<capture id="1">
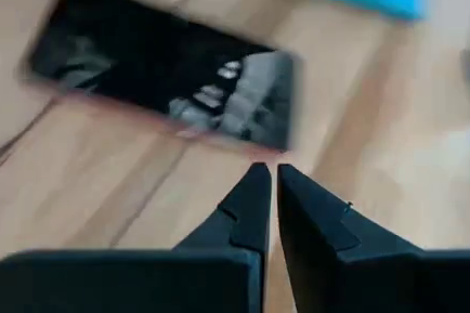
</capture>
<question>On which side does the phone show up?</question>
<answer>left</answer>
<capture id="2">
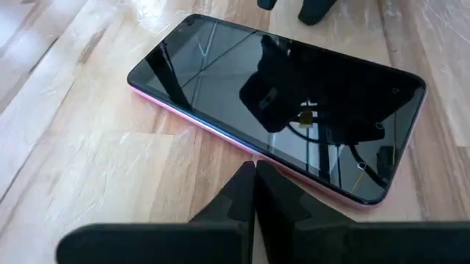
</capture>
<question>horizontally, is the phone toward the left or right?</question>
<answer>right</answer>
